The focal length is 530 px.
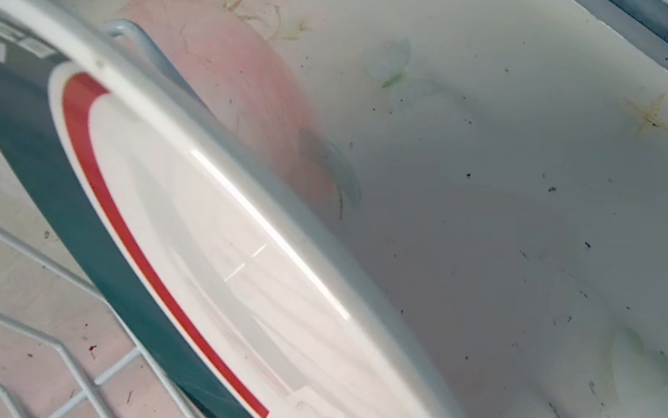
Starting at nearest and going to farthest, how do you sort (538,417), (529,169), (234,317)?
(234,317) → (538,417) → (529,169)

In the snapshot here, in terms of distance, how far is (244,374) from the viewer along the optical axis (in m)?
0.181

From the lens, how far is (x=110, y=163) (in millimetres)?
148

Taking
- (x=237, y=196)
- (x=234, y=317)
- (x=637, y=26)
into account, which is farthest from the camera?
(x=637, y=26)

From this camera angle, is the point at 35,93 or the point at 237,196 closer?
the point at 237,196

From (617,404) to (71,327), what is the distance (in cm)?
26.5

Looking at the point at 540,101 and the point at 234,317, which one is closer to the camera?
the point at 234,317

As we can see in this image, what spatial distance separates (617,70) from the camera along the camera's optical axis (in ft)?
0.974

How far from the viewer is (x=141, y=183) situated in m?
0.146

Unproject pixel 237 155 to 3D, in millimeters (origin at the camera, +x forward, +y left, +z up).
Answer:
(76, 12, 6)

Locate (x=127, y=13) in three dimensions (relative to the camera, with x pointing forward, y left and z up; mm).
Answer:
(349, 114, 105)

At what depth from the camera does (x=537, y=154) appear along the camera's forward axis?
0.936ft

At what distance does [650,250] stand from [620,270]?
0.070 feet

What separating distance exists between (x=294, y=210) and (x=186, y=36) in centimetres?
29.2

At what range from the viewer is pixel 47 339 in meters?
0.285

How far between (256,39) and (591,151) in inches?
8.03

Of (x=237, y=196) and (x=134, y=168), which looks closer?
(x=237, y=196)

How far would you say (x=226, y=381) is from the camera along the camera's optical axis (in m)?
0.190

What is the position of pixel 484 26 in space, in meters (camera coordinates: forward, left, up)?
(0.319, -0.094, 0.104)

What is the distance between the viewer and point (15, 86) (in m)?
0.144

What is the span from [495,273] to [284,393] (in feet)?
0.457

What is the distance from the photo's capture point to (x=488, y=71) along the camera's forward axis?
30.7 cm

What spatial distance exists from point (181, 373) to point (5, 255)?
0.144 m
